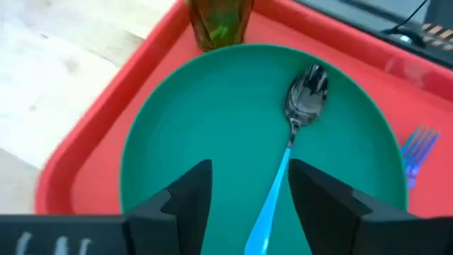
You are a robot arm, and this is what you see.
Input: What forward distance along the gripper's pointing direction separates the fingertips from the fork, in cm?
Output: roughly 13.0 cm
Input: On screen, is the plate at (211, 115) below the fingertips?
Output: no
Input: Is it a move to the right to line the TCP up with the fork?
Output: yes
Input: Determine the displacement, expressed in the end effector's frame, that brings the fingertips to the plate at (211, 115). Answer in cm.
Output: 2.8 cm left, 2.0 cm down and 14.5 cm forward
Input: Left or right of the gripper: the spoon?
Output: right
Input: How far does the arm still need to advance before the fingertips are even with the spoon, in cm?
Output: roughly 14.3 cm
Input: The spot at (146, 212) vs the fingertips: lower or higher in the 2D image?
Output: lower
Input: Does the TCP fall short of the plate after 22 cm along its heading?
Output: no
